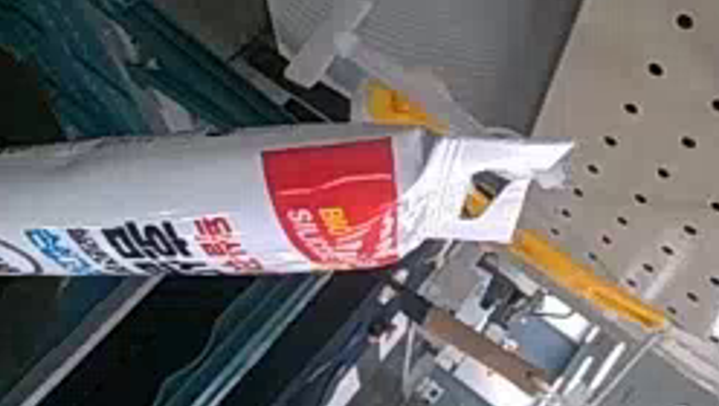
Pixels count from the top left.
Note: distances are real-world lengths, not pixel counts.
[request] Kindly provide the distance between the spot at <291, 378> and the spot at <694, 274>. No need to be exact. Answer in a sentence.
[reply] As the crow flies, the spot at <291, 378> to the spot at <694, 274> is 48 inches.
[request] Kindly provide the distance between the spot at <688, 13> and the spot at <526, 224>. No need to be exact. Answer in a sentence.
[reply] As the crow flies, the spot at <688, 13> to the spot at <526, 224> is 9 inches.
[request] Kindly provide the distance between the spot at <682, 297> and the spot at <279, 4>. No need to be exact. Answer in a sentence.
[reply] As the crow flies, the spot at <682, 297> to the spot at <279, 4> is 15 inches.
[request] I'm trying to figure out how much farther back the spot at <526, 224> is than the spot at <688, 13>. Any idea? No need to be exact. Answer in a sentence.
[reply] Seen from the camera, the spot at <526, 224> lies further off than the spot at <688, 13> by about 8 inches.
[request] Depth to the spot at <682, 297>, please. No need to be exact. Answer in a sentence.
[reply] In this image, the depth of the spot at <682, 297> is roughly 15 inches.
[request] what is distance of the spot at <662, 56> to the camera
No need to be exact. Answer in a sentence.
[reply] The distance between the lens and the spot at <662, 56> is 10 inches.
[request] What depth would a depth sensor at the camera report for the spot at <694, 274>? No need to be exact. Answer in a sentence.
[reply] The spot at <694, 274> is at a depth of 14 inches.
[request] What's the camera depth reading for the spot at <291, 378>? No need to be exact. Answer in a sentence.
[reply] Along the camera's viewing axis, the spot at <291, 378> is 58 inches out.
